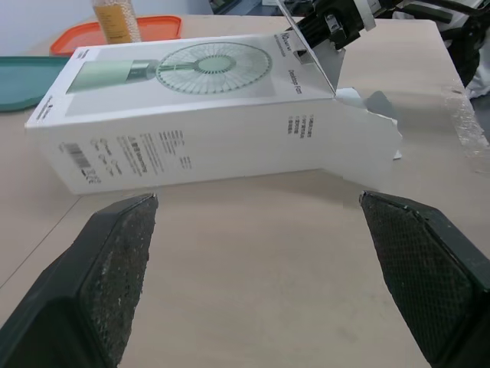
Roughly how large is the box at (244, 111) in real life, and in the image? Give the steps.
True size ≈ 26.6 cm
Edge pixels: (32, 115), (366, 109)
Size in the image = sqrt((366 - 32)^2 + (115 - 109)^2) = 334 px
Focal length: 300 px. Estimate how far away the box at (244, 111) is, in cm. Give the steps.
Depth = focal length * true size / size in the image = 300 * 26.6 / 334 = 23.9 cm
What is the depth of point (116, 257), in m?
0.07
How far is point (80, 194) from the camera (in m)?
0.29
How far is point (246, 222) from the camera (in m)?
0.26
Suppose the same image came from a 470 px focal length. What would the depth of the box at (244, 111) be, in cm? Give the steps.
Depth = focal length * true size / size in the image = 470 * 26.6 / 334 = 37.4 cm
